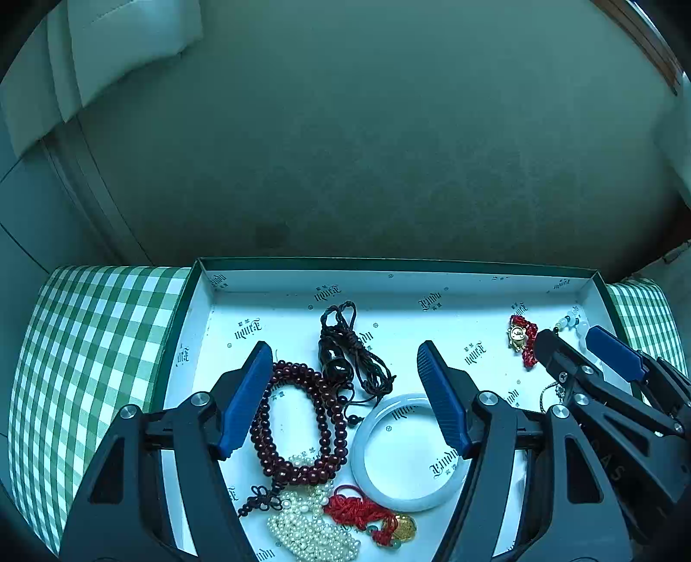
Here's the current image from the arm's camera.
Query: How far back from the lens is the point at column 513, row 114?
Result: 10.3in or so.
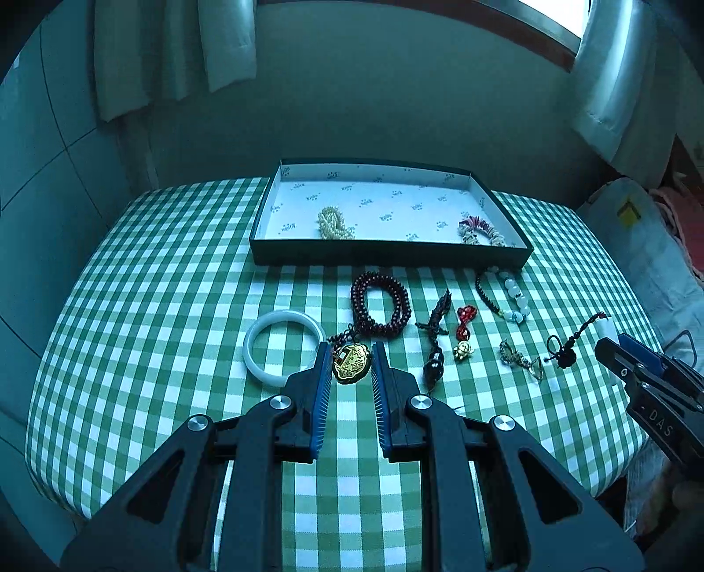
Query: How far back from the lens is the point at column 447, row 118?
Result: 21.4in or so.
